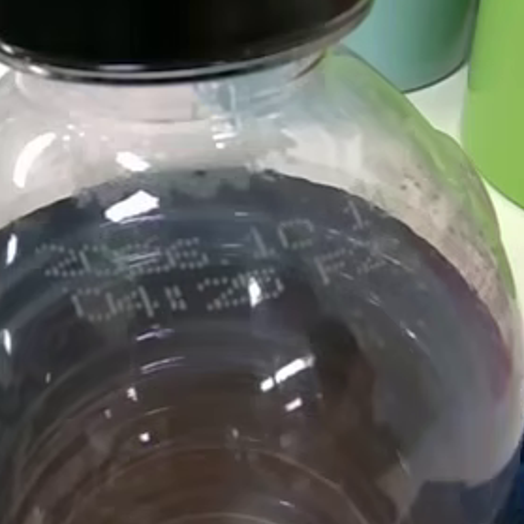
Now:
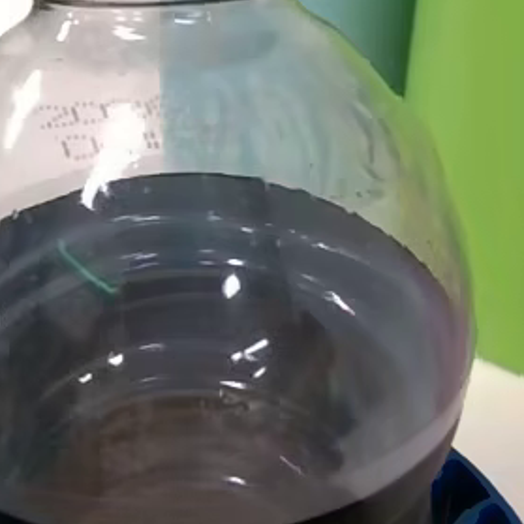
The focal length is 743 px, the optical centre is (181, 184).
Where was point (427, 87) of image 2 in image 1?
out of view
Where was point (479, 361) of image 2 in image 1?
out of view
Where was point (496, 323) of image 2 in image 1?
out of view
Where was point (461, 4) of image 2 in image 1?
out of view
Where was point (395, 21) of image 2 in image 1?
out of view
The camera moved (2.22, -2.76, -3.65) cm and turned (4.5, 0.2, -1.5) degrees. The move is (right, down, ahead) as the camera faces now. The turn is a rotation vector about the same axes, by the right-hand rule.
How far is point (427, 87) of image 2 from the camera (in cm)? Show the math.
Match in image 1: out of view, so can't triangulate
Depth by eye ≈ 28.9 cm
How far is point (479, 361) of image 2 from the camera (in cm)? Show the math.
Match in image 1: out of view, so can't triangulate
Depth by eye ≈ 30.7 cm
